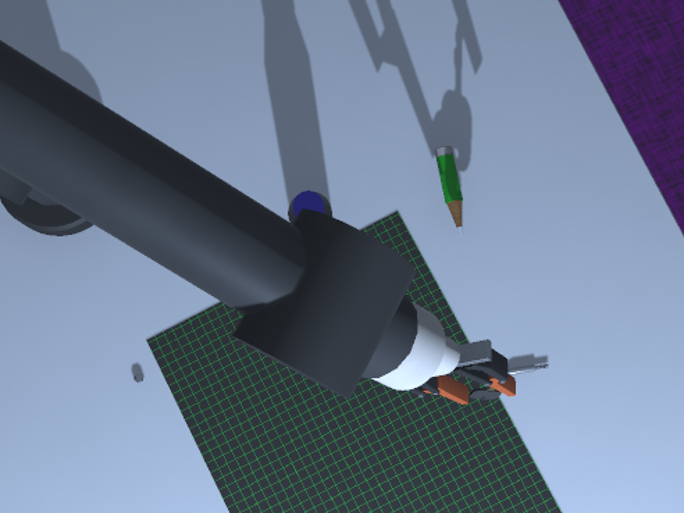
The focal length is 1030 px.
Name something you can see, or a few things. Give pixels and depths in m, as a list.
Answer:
- marker (451, 184): 1.083 m

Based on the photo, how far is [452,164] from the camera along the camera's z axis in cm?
108.8

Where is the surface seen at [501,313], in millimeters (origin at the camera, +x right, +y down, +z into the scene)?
(165, 59, 1079)

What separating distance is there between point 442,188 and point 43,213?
420mm

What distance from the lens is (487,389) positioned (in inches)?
36.90

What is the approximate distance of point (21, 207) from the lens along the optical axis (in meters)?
1.07

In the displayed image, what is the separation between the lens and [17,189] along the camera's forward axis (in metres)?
0.90

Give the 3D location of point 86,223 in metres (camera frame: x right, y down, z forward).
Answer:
(-0.270, -0.035, 1.079)

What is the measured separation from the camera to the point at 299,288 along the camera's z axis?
71.8cm

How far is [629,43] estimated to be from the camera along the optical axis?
2.01 m

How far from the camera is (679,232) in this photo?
3.575 feet

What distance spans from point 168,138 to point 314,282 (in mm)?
459

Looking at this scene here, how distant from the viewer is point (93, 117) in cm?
69.0

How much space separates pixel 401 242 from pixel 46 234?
0.38 m
